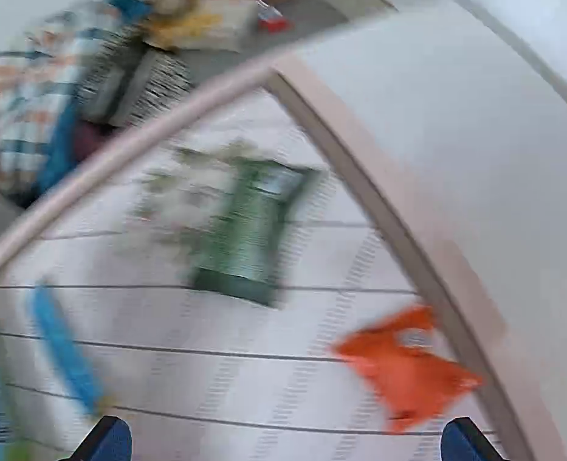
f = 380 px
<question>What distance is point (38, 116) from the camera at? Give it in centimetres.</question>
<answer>72.0</answer>
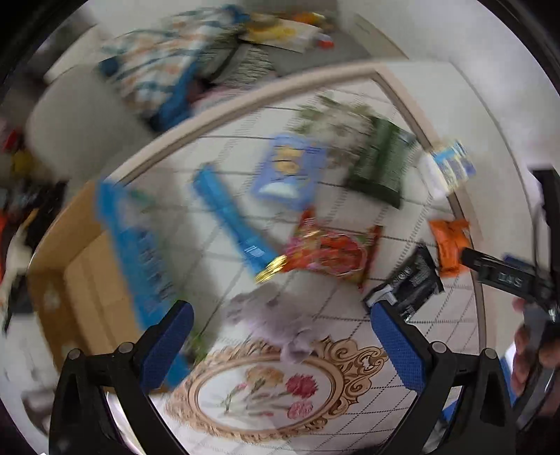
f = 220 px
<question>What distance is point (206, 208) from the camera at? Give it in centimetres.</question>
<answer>28.1</answer>
